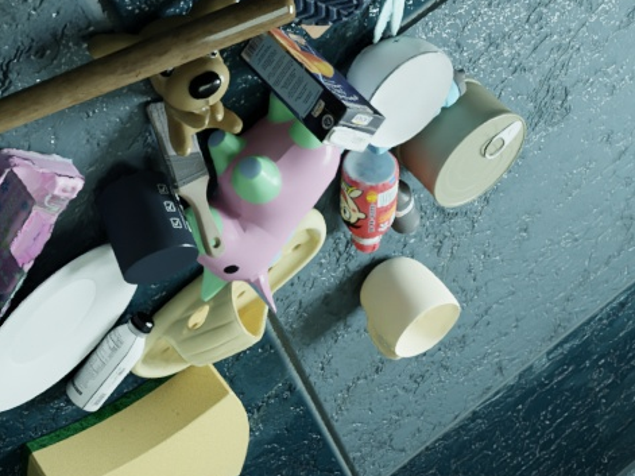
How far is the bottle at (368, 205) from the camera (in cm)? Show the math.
Opposite edges: (370, 144), (370, 253)
Physical size ≈ 11.7 cm
Size in pixels = 253 - 144 = 109 px
Focal length ≈ 1240 px
Distance = focal length × physical size / size in pixels = 1240 × 11.7 / 109 = 133.1 cm
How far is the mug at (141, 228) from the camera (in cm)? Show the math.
Opposite edges: (126, 173), (166, 282)
Physical size ≈ 10.5 cm
Size in pixels = √((166 - 126)² + (282 - 173)²) = 116 px
Distance = focal length × physical size / size in pixels = 1240 × 10.5 / 116 = 112.2 cm
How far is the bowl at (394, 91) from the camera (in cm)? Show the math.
Opposite edges: (383, 39), (418, 134)
Physical size ≈ 9.9 cm
Size in pixels = √((418 - 383)² + (134 - 39)²) = 101 px
Distance = focal length × physical size / size in pixels = 1240 × 9.9 / 101 = 121.5 cm
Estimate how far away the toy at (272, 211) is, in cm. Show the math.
Opposite edges: (291, 110), (201, 295)
Physical size ≈ 19.6 cm
Size in pixels = √((291 - 201)² + (295 - 110)²) = 206 px
Distance = focal length × physical size / size in pixels = 1240 × 19.6 / 206 = 118.0 cm
